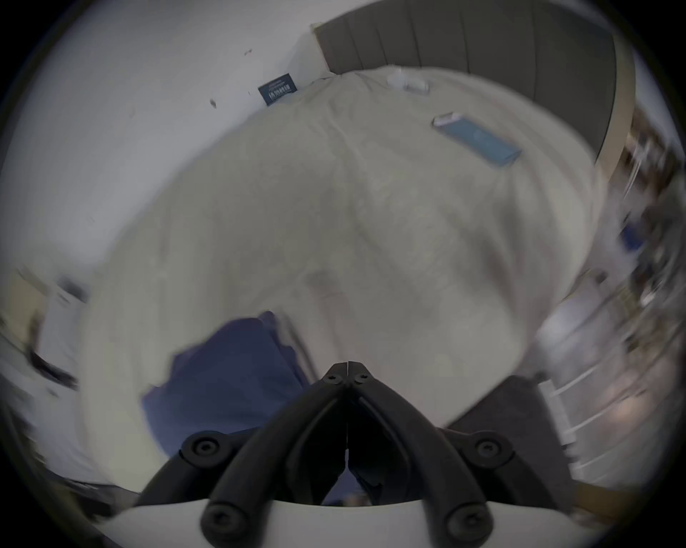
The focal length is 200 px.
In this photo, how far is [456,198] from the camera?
0.714 feet

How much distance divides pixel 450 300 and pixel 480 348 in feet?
0.189

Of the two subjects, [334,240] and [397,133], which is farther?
[397,133]

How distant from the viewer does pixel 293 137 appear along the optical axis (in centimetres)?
29.0

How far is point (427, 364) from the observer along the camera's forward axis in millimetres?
156

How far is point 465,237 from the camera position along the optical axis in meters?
0.195

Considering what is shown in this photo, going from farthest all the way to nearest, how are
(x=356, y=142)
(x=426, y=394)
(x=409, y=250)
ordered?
1. (x=356, y=142)
2. (x=409, y=250)
3. (x=426, y=394)

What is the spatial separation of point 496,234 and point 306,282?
0.225 metres

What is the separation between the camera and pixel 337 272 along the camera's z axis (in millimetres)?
190

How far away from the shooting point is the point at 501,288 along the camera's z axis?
0.172 meters

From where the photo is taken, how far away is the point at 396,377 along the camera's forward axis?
0.154 m

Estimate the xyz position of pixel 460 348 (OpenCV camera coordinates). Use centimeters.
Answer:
(10.7, 6.7, 15.9)

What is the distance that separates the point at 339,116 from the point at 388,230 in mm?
286

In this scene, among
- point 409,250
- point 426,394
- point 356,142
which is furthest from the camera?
point 356,142

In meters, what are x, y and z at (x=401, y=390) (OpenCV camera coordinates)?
(0.050, 0.098, 0.150)

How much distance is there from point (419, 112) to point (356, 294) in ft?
1.362

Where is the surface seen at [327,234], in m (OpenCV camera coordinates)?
(-0.016, -0.042, 0.206)

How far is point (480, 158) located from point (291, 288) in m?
0.355

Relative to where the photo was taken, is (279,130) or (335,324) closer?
(335,324)

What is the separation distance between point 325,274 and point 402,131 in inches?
11.38

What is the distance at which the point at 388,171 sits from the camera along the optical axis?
0.240m

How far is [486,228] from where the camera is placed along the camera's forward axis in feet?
0.651
